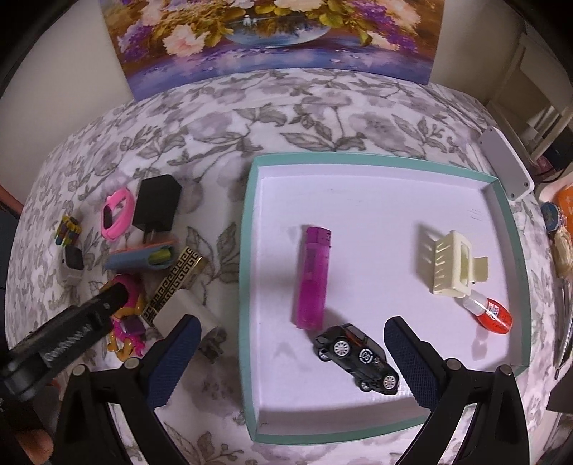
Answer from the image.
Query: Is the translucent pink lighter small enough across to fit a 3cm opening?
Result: Yes
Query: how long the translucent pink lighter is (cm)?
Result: 8.0
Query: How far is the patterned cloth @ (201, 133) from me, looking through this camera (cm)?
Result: 23.3
